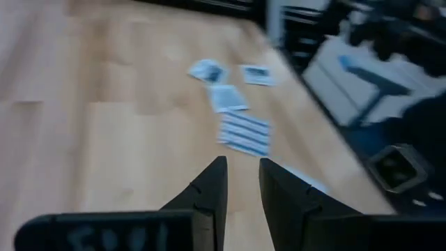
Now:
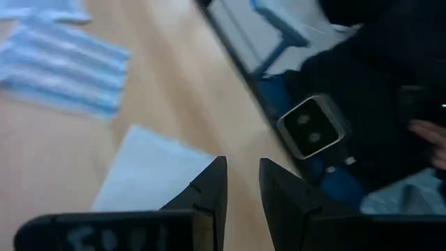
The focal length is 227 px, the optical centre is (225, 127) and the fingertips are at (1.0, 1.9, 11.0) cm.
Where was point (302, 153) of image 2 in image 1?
[390, 186]
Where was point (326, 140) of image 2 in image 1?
[407, 178]
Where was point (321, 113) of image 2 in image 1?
[404, 159]
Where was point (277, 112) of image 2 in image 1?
[367, 156]
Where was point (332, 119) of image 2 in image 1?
[414, 164]
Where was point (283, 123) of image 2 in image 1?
[372, 163]
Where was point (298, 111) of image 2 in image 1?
[384, 156]
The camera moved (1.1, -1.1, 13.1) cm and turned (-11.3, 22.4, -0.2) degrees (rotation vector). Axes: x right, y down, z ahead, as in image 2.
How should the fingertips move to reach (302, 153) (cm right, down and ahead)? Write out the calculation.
In image 1: (390, 186)
Lens distortion: small, but the shift is too small to rely on once the turn is undone
Depth: about 20.1 cm
Right of the camera = (x - centre x) * depth / focal length = (302 - 225) * 20.1 / 227 = 6.8 cm
Down from the camera = (y - centre y) * depth / focal length = (153 - 127) * 20.1 / 227 = 2.3 cm
From the fingertips = (right, down, depth) - fingertips = (6.8, 2.3, 20.1) - (1.0, 1.9, 11.0) = (5.8, 0.4, 9.1) cm
Between the fingers? no
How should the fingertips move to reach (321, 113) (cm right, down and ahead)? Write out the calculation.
In image 1: (404, 159)
Lens distortion: small, but the shift is too small to rely on once the turn is undone
Depth: about 18.9 cm
Right of the camera = (x - centre x) * depth / focal length = (321 - 225) * 18.9 / 227 = 8.0 cm
Down from the camera = (y - centre y) * depth / focal length = (113 - 127) * 18.9 / 227 = -1.2 cm
From the fingertips = (right, down, depth) - fingertips = (8.0, -1.2, 18.9) - (1.0, 1.9, 11.0) = (7.0, -3.1, 7.9) cm
Between the fingers? no
